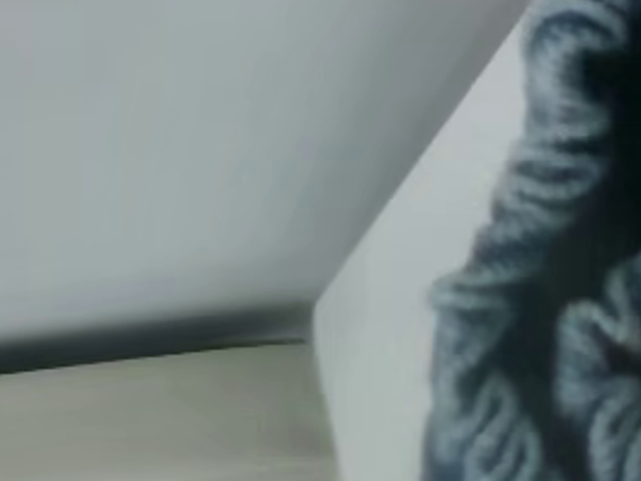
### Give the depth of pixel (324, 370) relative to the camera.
39.2 inches

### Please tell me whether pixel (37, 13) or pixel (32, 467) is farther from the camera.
pixel (32, 467)

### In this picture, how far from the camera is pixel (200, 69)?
27.6 inches

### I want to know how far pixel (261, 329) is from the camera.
44.8 inches

